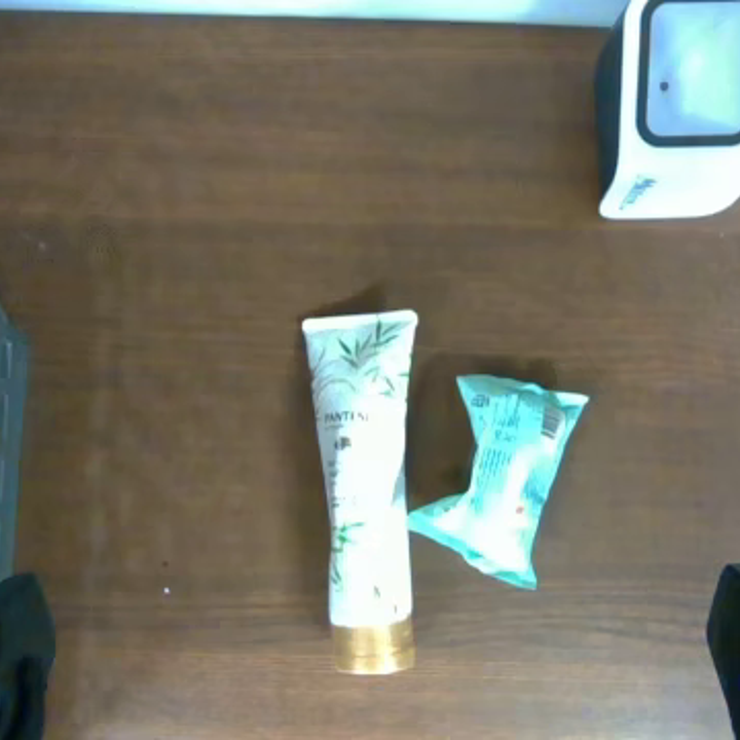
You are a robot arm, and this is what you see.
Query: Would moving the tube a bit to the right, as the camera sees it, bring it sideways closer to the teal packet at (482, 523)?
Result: yes
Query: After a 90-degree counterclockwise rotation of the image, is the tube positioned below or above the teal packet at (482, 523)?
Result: below
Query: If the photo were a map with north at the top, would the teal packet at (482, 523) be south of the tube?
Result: yes
